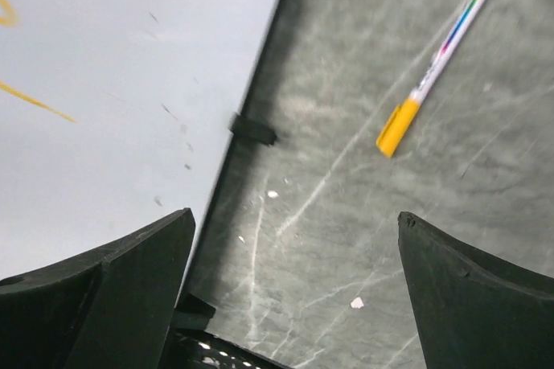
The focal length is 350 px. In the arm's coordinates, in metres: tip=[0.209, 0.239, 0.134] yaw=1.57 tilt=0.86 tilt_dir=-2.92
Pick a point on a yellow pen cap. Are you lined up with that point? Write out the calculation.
Yellow pen cap: at (391, 136)
Going straight down, the gripper lands at: (338, 193)
Offset right in the image ~ 0.038 m
Offset up in the image ~ 0.041 m
Image right, in the arm's axes = (cos(yaw), sin(yaw)) = (cos(1.57), sin(1.57)) = (0.001, 1.000)
Image up, in the arm's axes = (-sin(yaw), cos(yaw)) = (-1.000, 0.001)
Move = offset right * image right + offset up * image up = 0.038 * (0.001, 1.000) + 0.041 * (-1.000, 0.001) = (-0.041, 0.038) m
Target = tip + move = (0.209, 0.239) + (-0.041, 0.038) = (0.168, 0.277) m
Distance to move = sqrt((-0.041)**2 + 0.038**2) = 0.056 m
Lined up (within 0.02 m)? 0.056 >= 0.02, so no
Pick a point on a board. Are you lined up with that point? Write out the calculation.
Board: at (107, 71)
Going straight down, the gripper lands at: (338, 193)
Offset right in the image ~ -0.133 m
Offset up in the image ~ 0.081 m
Image right, in the arm's axes = (cos(yaw), sin(yaw)) = (cos(1.57), sin(1.57)) = (0.001, 1.000)
Image up, in the arm's axes = (-sin(yaw), cos(yaw)) = (-1.000, 0.001)
Move = offset right * image right + offset up * image up = -0.133 * (0.001, 1.000) + 0.081 * (-1.000, 0.001) = (-0.081, -0.133) m
Target = tip + move = (0.209, 0.239) + (-0.081, -0.133) = (0.128, 0.106) m
Distance to move = sqrt((-0.081)**2 + (-0.133)**2) = 0.156 m
Lined up (within 0.02 m)? 0.156 >= 0.02, so no
